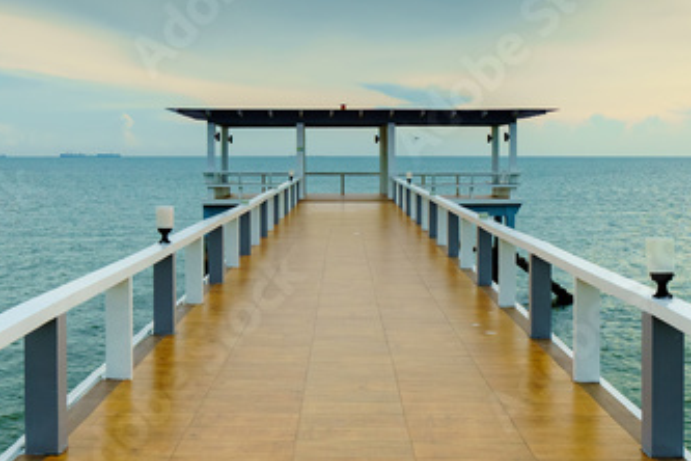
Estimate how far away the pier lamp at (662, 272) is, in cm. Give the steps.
Edges: (659, 237), (662, 298)
True size ≈ 31.0 cm
Apparent size = √((662 - 659)² + (298 - 237)²) = 61 px
Focal length ≈ 1020 px
Distance from the camera = focal length · true size / apparent size = 1020 · 31.0 / 61 = 518.4 cm
